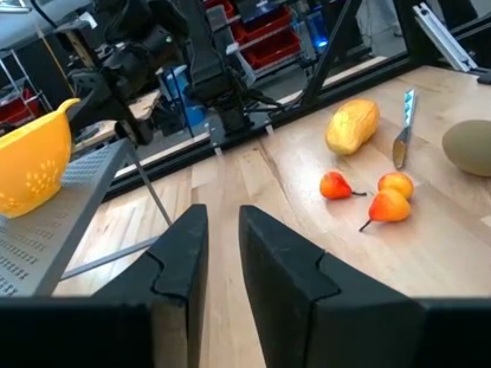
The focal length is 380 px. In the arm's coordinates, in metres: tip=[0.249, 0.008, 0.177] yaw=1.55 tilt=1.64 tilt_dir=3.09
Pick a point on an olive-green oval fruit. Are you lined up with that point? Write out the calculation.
Olive-green oval fruit: pixel (485, 147)
Going straight down, the gripper lands: below the image
Error right in the image ≈ 0.223 m
Error up in the image ≈ 0.238 m
Image right, in the arm's axes = (cos(yaw), sin(yaw)) = (cos(1.55), sin(1.55)) = (0.021, 1.000)
Image up, in the arm's axes = (-sin(yaw), cos(yaw)) = (-1.000, 0.021)
Move = error right * image right + error up * image up = 0.223 * (0.021, 1.000) + 0.238 * (-1.000, 0.021) = (-0.233, 0.228) m
Goal = tip + move = (0.249, 0.008) + (-0.233, 0.228) = (0.016, 0.236) m
Length of the move = sqrt((-0.233)^2 + 0.228^2) = 0.326 m
Lined up (within 0.02 m)? 0.326 >= 0.02, so no
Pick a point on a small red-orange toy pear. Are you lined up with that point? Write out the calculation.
Small red-orange toy pear: pixel (391, 207)
Going straight down, the gripper lands: below the image
Error right in the image ≈ 0.125 m
Error up in the image ≈ 0.233 m
Image right, in the arm's axes = (cos(yaw), sin(yaw)) = (cos(1.55), sin(1.55)) = (0.021, 1.000)
Image up, in the arm's axes = (-sin(yaw), cos(yaw)) = (-1.000, 0.021)
Move = error right * image right + error up * image up = 0.125 * (0.021, 1.000) + 0.233 * (-1.000, 0.021) = (-0.230, 0.130) m
Goal = tip + move = (0.249, 0.008) + (-0.230, 0.130) = (0.019, 0.138) m
Length of the move = sqrt((-0.230)^2 + 0.130^2) = 0.264 m
Lined up (within 0.02 m)? 0.264 >= 0.02, so no
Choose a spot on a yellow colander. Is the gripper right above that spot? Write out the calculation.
Yellow colander: pixel (4, 180)
Going straight down, the gripper lands: below the image
Error right in the image ≈ -0.187 m
Error up in the image ≈ 0.223 m
Image right, in the arm's axes = (cos(yaw), sin(yaw)) = (cos(1.55), sin(1.55)) = (0.021, 1.000)
Image up, in the arm's axes = (-sin(yaw), cos(yaw)) = (-1.000, 0.021)
Move = error right * image right + error up * image up = -0.187 * (0.021, 1.000) + 0.223 * (-1.000, 0.021) = (-0.227, -0.182) m
Goal = tip + move = (0.249, 0.008) + (-0.227, -0.182) = (0.022, -0.174) m
Length of the move = sqrt((-0.227)^2 + (-0.182)^2) = 0.291 m
Lined up (within 0.02 m)? 0.291 >= 0.02, so no
